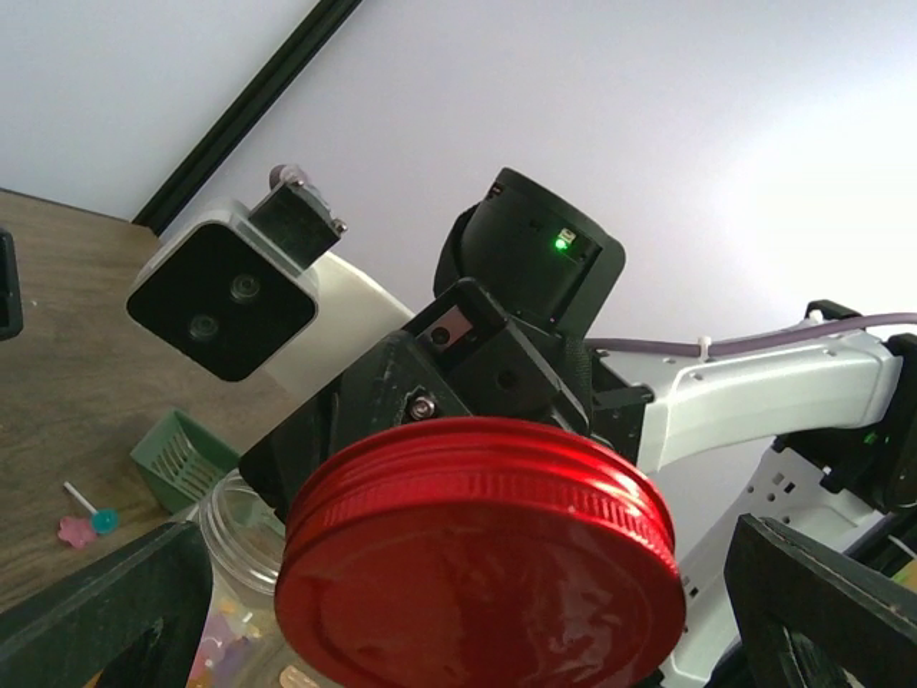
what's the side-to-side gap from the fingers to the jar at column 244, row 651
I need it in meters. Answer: About 0.099 m left.
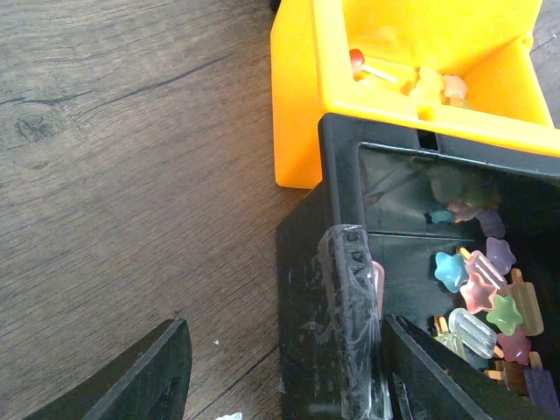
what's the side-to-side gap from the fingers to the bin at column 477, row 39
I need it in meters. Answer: About 0.117 m right.
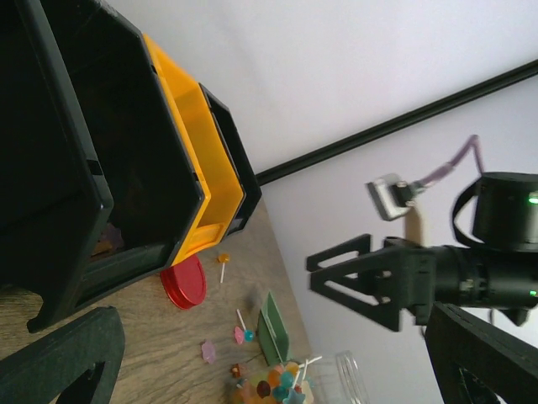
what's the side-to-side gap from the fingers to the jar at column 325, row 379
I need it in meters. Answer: About 0.050 m right.
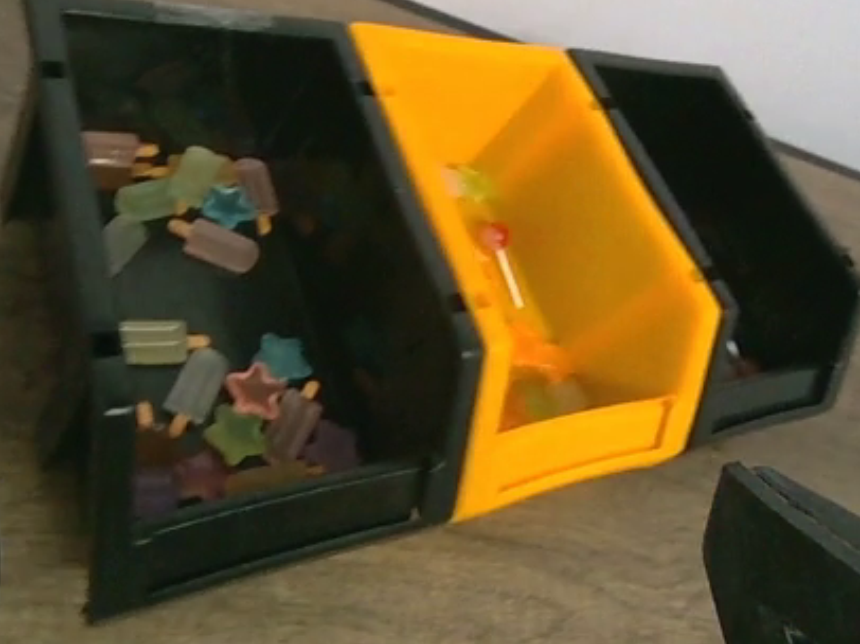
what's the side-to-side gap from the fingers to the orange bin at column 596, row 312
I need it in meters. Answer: About 0.108 m right.
